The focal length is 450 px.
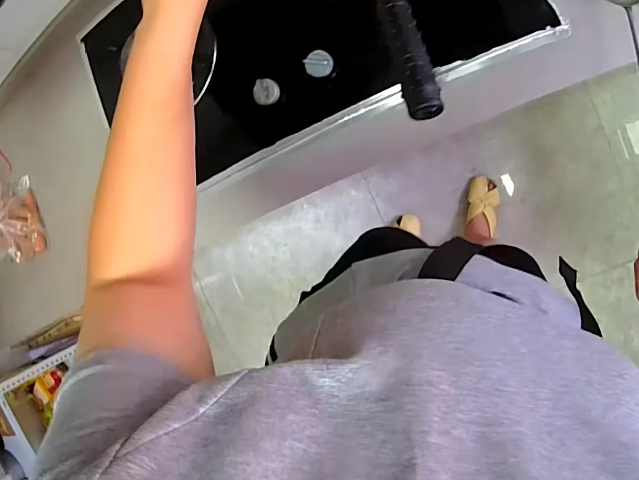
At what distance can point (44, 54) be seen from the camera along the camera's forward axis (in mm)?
810

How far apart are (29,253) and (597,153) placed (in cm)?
161.7

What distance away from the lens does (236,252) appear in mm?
1644

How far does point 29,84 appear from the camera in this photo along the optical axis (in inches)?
33.71

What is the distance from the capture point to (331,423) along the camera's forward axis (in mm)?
192

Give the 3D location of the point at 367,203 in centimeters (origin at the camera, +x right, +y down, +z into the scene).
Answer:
(15.2, -11.6, 141.9)

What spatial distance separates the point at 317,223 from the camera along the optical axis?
151.4 centimetres

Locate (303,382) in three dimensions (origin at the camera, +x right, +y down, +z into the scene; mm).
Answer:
(-8, 68, 207)

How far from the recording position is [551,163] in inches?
47.28

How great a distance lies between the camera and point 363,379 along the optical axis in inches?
8.06

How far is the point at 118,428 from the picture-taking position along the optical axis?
0.18m

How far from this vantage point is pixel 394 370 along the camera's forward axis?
0.678ft

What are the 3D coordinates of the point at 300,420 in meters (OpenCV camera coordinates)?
(-0.009, 0.081, 0.190)
